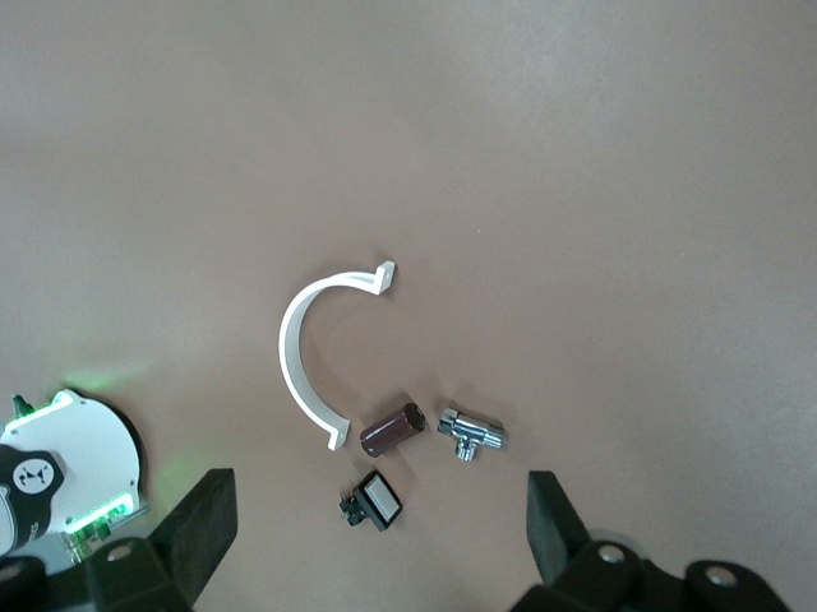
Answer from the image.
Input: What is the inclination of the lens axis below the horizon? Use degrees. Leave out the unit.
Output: 65
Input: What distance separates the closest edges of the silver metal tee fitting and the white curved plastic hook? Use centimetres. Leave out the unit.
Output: 9
